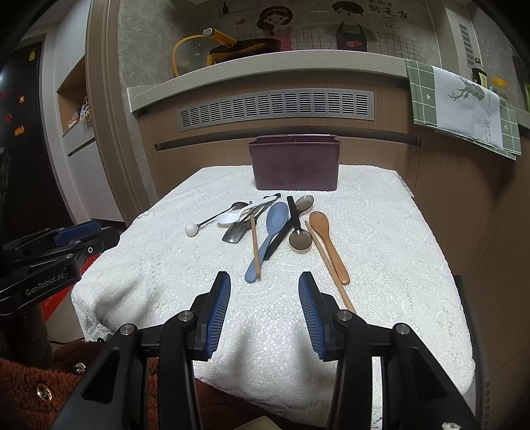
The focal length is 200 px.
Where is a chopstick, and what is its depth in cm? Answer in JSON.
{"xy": [254, 245], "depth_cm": 28.8}
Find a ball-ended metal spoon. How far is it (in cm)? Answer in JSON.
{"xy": [191, 229], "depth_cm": 32.8}
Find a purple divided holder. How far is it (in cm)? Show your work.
Pixel: (295, 164)
Endpoints: (251, 162), (339, 162)
Size in pixels = 339 - 251 = 88 px
True size ≈ 17.9 cm
Depth = focal length · true size / size in pixels = 200 · 17.9 / 88 = 40.7 cm
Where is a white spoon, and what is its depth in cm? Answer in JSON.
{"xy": [232, 217], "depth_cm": 35.1}
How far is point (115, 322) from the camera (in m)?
0.190
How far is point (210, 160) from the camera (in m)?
0.627
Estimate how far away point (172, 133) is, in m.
0.602
